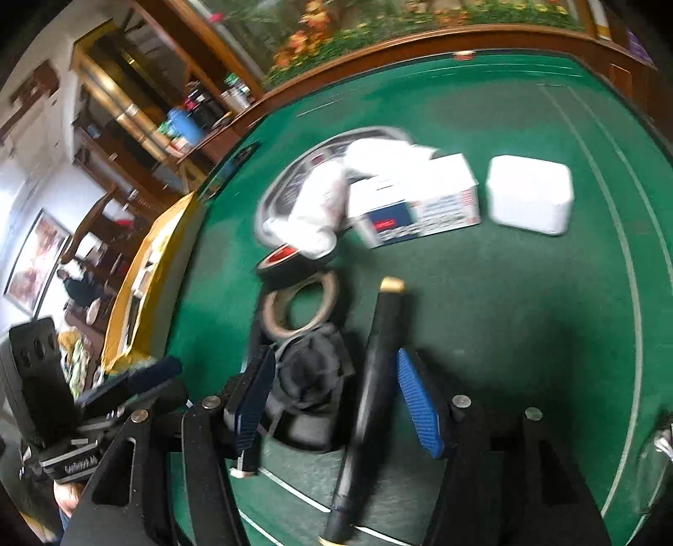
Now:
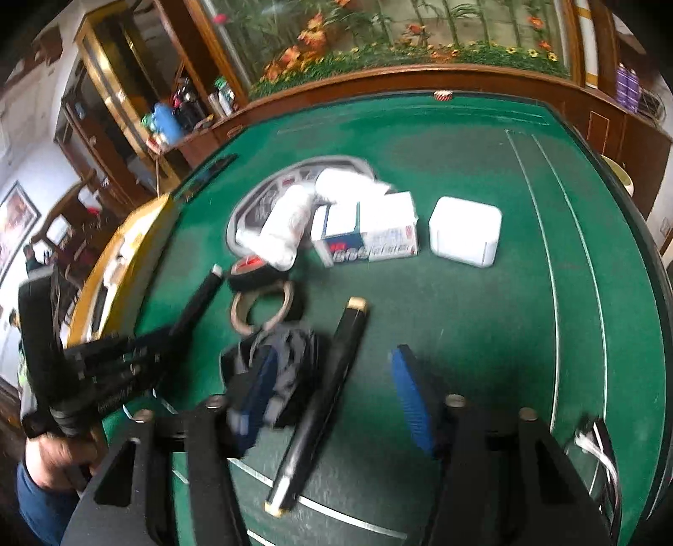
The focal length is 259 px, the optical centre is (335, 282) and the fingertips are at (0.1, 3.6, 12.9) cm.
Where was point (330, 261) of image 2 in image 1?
[376, 241]
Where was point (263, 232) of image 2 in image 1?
[292, 216]
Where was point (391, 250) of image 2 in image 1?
[447, 220]
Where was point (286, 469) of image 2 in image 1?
[339, 497]
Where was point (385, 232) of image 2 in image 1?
[438, 200]
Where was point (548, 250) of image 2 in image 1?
[615, 211]
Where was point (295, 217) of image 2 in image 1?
[329, 196]
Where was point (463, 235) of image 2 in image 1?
[529, 197]
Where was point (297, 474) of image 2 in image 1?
[351, 502]
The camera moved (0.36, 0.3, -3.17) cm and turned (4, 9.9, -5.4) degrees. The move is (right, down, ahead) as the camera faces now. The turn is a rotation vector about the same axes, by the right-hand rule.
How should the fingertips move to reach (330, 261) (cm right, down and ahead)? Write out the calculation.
In image 1: (376, 241)
Lens distortion: small
Corrected for the turn = (376, 241) rotated by (-4, -9.9, 5.4) degrees = (334, 262)
Disparity in x = 334 - 330 = 4 px, too small to triangulate
Depth by eye ≈ 20.3 cm
Right of the camera = (x - centre x) × depth / focal length = (330 - 335) × 20.3 / 259 = -0.4 cm
Down from the camera = (y - centre y) × depth / focal length = (261 - 282) × 20.3 / 259 = -1.6 cm
Offset = (right, down, depth) - fingertips = (-0.4, -1.6, 20.3) - (0.1, 3.6, 12.9) = (-0.5, -5.2, 7.4) cm
Between the fingers? no
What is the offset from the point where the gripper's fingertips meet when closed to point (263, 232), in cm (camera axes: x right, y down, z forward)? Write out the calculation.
In image 1: (292, 216)
Lens distortion: too large to triangulate
Depth by eye ≈ 21.4 cm
Right of the camera ≈ -6.2 cm
Down from the camera ≈ -4.3 cm
Offset = (right, down, depth) - fingertips = (-6.2, -4.3, 21.4) - (0.1, 3.6, 12.9) = (-6.3, -7.9, 8.5) cm
Between the fingers? no
